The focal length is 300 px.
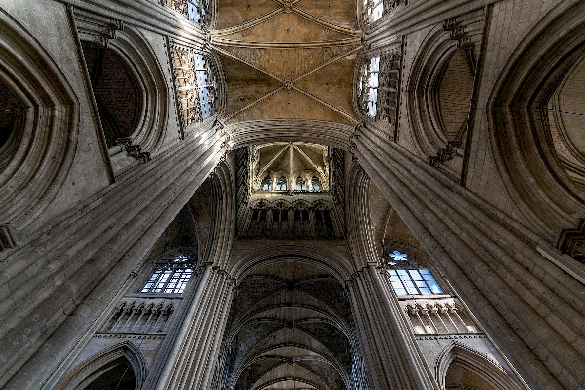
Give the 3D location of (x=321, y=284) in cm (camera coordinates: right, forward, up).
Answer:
(167, 1734, -516)

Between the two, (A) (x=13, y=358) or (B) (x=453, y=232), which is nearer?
(A) (x=13, y=358)

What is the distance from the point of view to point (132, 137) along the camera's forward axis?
7629 mm

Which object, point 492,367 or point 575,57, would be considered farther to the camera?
point 492,367

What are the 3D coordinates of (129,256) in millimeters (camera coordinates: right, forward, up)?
(-3011, 5582, -1138)

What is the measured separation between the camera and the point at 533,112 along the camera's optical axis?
4.96 metres

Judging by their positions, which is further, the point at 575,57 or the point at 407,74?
the point at 407,74

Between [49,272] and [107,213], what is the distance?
1.69 metres

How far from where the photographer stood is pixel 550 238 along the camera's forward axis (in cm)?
386

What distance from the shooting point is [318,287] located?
683 inches

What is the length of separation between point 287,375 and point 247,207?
11.9 m

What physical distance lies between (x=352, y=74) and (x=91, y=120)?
12.6 metres

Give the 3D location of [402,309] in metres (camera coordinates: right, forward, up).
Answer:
(4.06, 11.14, -4.25)

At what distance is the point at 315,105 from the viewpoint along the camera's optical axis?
616 inches

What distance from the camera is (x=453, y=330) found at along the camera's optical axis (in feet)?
35.6

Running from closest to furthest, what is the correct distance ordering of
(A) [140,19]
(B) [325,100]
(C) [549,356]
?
(C) [549,356] → (A) [140,19] → (B) [325,100]

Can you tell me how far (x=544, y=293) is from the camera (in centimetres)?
349

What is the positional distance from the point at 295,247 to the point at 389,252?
5.36m

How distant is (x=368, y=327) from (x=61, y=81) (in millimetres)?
11108

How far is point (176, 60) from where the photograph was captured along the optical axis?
10.3 meters

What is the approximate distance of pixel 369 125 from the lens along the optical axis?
12.5m

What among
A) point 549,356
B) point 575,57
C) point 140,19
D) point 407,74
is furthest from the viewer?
point 407,74

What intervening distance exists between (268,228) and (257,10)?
11479 millimetres
